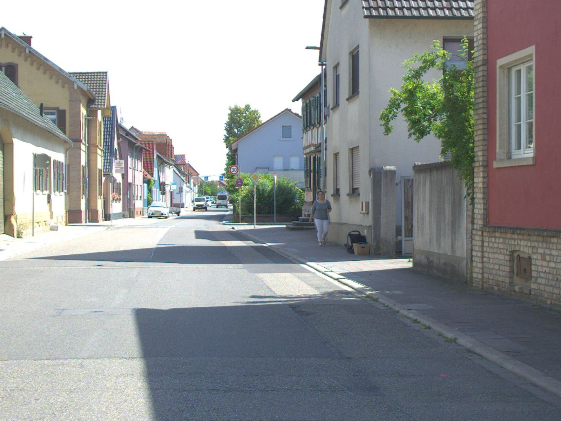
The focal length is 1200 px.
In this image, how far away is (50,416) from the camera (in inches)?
325

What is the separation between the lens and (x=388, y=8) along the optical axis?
29618 mm

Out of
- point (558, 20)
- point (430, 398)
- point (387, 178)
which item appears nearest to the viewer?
point (430, 398)

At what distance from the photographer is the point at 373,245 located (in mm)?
29396

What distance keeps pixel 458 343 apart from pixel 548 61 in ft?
16.4

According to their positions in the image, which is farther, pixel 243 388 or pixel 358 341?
pixel 358 341

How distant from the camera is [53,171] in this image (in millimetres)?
52202

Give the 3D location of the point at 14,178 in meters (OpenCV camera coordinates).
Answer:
(-9.58, -1.16, 43.08)

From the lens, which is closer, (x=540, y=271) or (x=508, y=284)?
(x=540, y=271)

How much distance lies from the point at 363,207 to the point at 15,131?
15.5 meters

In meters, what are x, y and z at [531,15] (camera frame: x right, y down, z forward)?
(3.47, -2.68, 16.67)

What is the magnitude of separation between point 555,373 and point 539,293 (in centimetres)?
584

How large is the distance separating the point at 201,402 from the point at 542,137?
379 inches

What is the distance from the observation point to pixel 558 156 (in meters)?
15.6

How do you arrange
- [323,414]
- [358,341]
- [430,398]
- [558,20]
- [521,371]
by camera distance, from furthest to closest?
[558,20]
[358,341]
[521,371]
[430,398]
[323,414]

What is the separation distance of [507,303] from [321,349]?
5.02m

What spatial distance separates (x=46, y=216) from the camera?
49359 mm

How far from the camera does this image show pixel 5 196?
128 ft

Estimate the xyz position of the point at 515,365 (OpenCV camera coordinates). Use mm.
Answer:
(2117, 1378, 10836)

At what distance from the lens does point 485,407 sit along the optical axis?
878 cm

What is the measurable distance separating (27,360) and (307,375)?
2684 mm

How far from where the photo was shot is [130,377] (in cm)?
988

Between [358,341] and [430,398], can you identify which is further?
[358,341]
